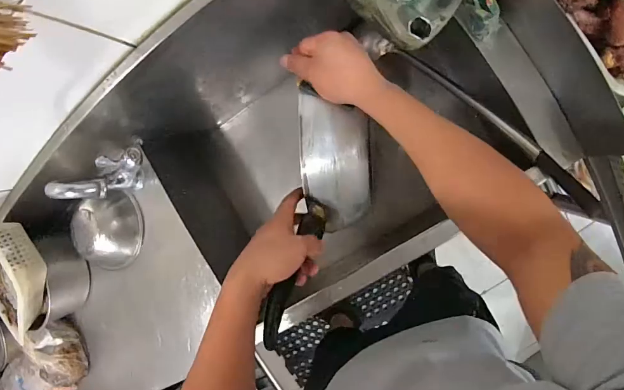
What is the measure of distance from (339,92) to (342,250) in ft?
1.295

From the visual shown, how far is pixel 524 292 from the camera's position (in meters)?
0.299

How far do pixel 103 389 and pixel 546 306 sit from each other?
77.0 cm

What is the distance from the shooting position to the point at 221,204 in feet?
2.274

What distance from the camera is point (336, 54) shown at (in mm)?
436

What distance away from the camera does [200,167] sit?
669mm

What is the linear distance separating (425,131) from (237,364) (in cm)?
30.3

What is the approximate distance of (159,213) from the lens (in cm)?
58.5

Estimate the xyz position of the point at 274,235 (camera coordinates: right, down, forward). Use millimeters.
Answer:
(-42, 44, 433)

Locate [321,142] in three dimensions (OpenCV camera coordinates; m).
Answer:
(0.011, -0.063, 0.467)

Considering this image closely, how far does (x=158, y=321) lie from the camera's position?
1.961 feet

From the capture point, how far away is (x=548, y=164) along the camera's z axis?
451 mm

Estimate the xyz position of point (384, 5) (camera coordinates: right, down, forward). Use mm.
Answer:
(88, -228, 424)

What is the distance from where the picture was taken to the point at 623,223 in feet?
1.441

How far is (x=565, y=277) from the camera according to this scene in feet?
0.847
